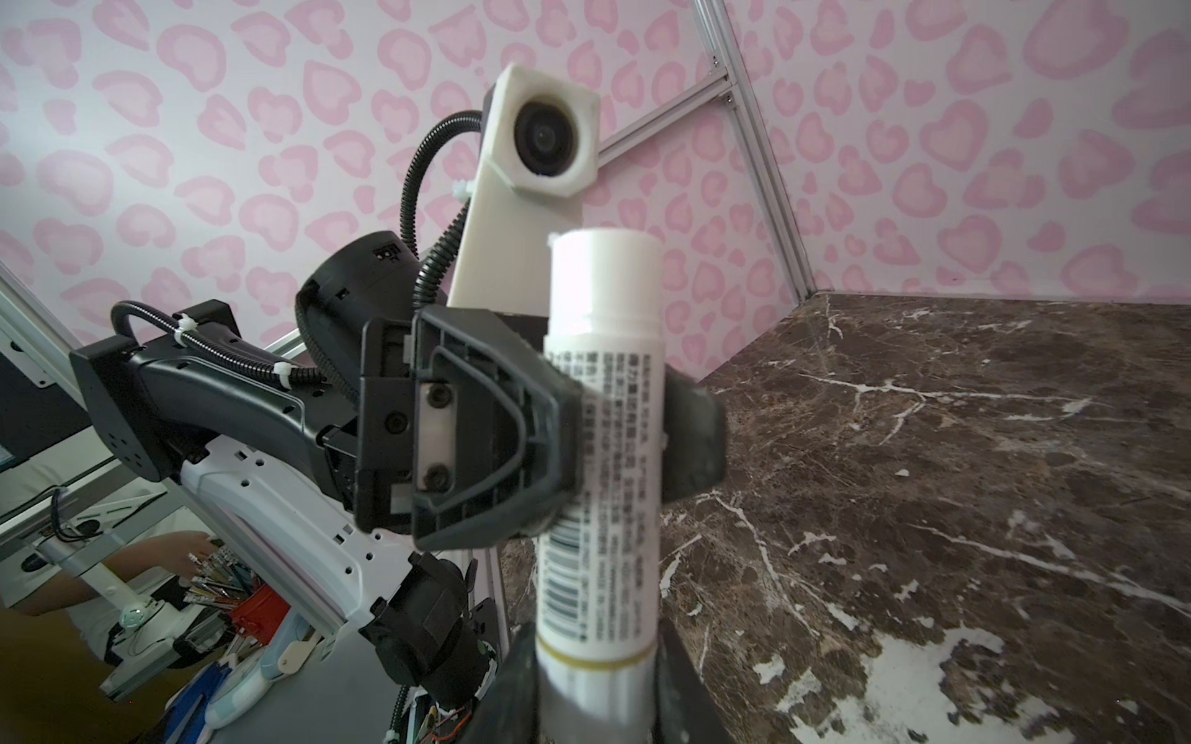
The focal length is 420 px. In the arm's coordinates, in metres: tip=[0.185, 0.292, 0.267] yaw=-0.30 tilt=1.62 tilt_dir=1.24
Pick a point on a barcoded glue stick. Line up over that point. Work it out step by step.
Barcoded glue stick: pixel (597, 551)
Going straight down, the gripper lands at: (587, 611)
Gap right in the image ≈ 0.016 m
Gap up in the image ≈ -0.011 m, ignoring height (the point only appears above the landing spot because of the viewpoint)
Image right, in the arm's axes = (cos(yaw), sin(yaw)) = (cos(-0.30), sin(-0.30)) = (0.955, -0.296)
Image up, in the arm's axes = (-sin(yaw), cos(yaw)) = (0.296, 0.955)
Move = gap right * image right + gap up * image up = 0.016 * (0.955, -0.296) + (-0.011) * (0.296, 0.955) = (0.012, -0.015) m
Target = tip + move = (0.185, 0.292) + (0.012, -0.015) = (0.197, 0.277) m
Distance to move = sqrt(0.012^2 + (-0.015)^2) = 0.019 m
Lined up already (within 0.02 m)? 0.019 < 0.02, so yes
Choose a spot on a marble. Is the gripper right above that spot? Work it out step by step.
Marble: pixel (928, 569)
Going straight down, the gripper lands at: (587, 611)
Gap right in the image ≈ 0.142 m
Gap up in the image ≈ 0.164 m
Image right, in the arm's axes = (cos(yaw), sin(yaw)) = (cos(-0.30), sin(-0.30)) = (0.955, -0.296)
Image up, in the arm's axes = (-sin(yaw), cos(yaw)) = (0.296, 0.955)
Move = gap right * image right + gap up * image up = 0.142 * (0.955, -0.296) + 0.164 * (0.296, 0.955) = (0.184, 0.115) m
Target = tip + move = (0.185, 0.292) + (0.184, 0.115) = (0.369, 0.407) m
Distance to move = sqrt(0.184^2 + 0.115^2) = 0.217 m
Lined up (within 0.02 m)? 0.217 >= 0.02, so no
